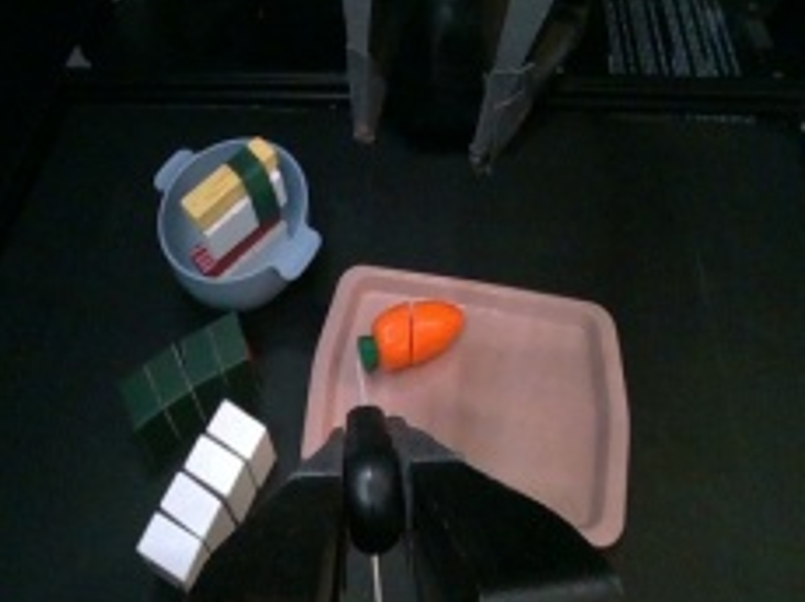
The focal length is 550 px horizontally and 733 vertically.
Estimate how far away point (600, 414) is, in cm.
37.9
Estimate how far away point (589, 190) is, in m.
0.468
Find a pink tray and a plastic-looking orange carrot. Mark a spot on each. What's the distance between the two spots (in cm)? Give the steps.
Pink tray: at (530, 393), depth ≈ 39.3 cm
Plastic-looking orange carrot: at (407, 334), depth ≈ 38.6 cm
Difference across the image ≈ 9.4 cm
Depth difference = 39.3 − 38.6 = 0.7 cm
Distance = √(difference across the image² + depth difference²) = √(9.4² + 0.7²) = 9.4 cm
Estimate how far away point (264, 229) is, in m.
0.428
